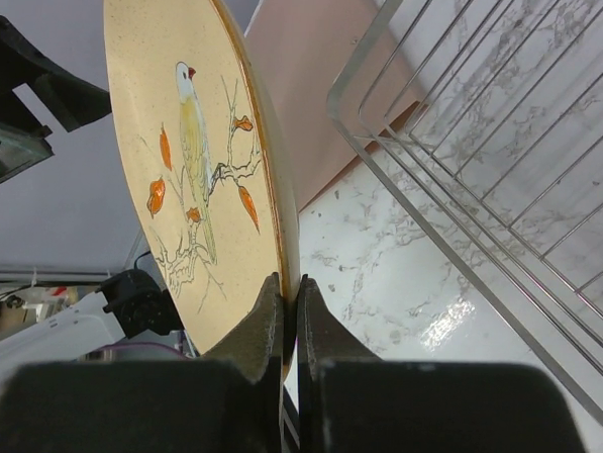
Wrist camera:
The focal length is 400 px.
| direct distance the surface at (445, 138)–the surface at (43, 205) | 0.71 m |
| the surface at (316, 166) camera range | 0.46 m |
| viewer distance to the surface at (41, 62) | 0.33 m |
